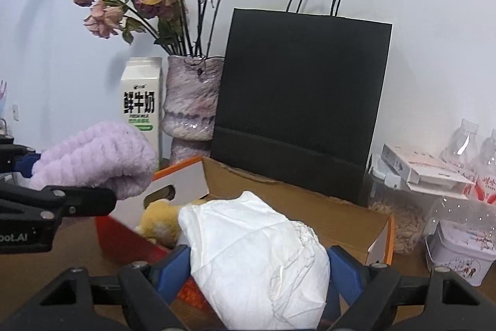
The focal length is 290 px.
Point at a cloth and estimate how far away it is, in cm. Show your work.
Pixel: (260, 266)
Edge pixels: (195, 280), (324, 249)
Size in the image = sqrt((324 - 195)**2 + (280 - 249)**2) = 133 px
Real size ~ 6.2 cm
Distance = focal length * real size / size in the image = 290 * 6.2 / 133 = 13.5 cm
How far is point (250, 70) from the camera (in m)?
0.425
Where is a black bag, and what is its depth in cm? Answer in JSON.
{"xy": [301, 85], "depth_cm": 39.9}
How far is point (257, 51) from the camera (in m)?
0.412
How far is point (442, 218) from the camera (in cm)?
40.4
